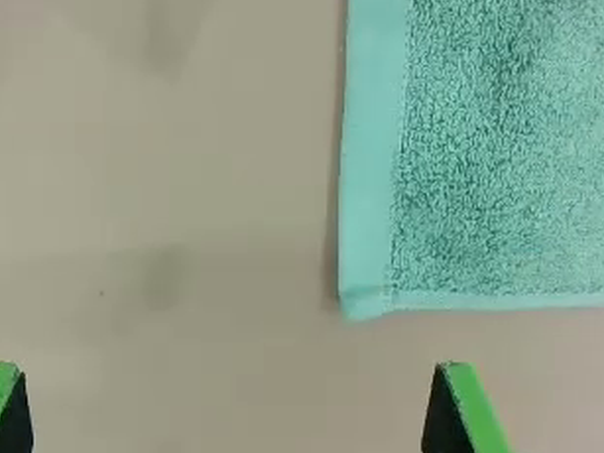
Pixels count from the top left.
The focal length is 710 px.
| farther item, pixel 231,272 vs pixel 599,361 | pixel 599,361 |
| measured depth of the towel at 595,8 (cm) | 19.4 |
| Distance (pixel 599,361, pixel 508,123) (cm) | 10.9 |
